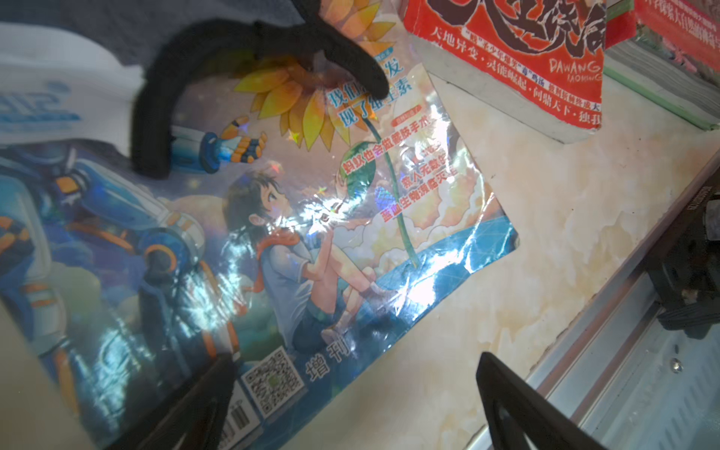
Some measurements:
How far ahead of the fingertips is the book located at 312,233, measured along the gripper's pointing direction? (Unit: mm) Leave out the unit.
34

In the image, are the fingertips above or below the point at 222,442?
above

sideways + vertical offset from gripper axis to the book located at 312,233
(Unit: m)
left: 0.019 / up: 0.034

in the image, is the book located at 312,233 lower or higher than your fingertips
higher

